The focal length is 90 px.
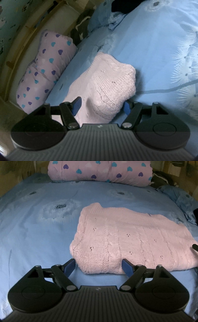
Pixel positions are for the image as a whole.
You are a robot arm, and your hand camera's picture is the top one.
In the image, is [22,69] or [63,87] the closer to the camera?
[63,87]

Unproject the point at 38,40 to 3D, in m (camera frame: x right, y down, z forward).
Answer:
(-0.875, -0.524, 1.014)

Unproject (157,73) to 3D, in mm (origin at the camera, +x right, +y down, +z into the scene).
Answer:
(87, -6, 122)

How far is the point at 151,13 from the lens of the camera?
21.4cm

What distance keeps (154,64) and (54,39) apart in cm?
76.7

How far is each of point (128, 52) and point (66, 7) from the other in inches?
55.18

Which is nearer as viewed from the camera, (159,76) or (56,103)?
(159,76)

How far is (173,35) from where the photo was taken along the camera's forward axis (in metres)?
0.12

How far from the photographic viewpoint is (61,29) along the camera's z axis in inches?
43.63

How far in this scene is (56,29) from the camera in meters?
1.08

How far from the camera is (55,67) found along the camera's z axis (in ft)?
2.29

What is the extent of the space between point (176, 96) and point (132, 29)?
0.24 meters

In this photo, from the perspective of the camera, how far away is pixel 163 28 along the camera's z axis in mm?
149

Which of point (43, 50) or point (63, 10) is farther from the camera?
point (63, 10)

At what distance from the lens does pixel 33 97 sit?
0.66m

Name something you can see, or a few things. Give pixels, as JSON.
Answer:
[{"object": "garment", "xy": [111, 80]}]

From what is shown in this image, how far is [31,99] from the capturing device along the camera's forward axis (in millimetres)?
661

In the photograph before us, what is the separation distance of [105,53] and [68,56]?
53.4 cm
